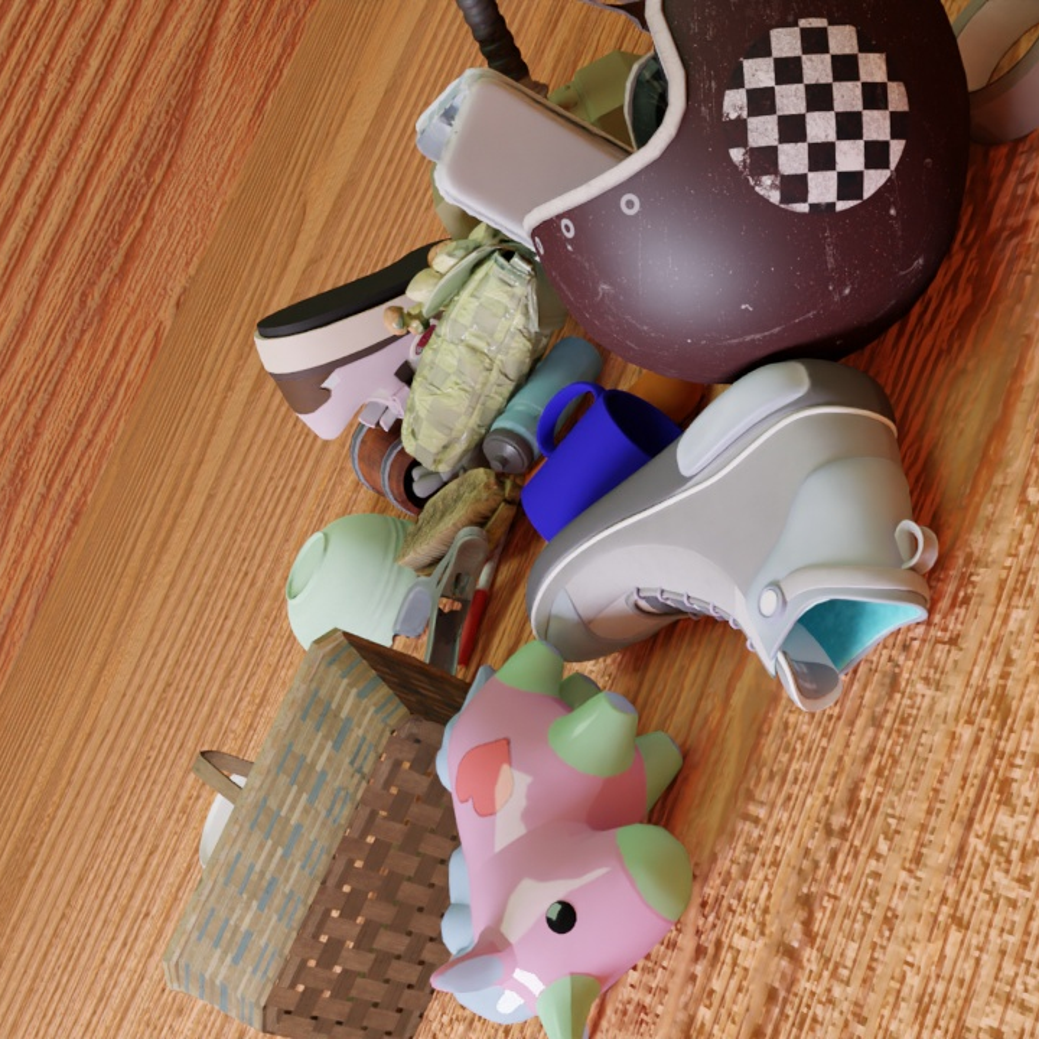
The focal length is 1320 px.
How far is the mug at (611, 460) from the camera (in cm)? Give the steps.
Opposite edges: (529, 522), (666, 414)
Actual size: about 10.8 cm
Apparent size = sqrt((666 - 529)^2 + (522 - 414)^2) = 174 px
Depth = focal length * actual size / apparent size = 1320 * 10.8 / 174 = 81.9 cm
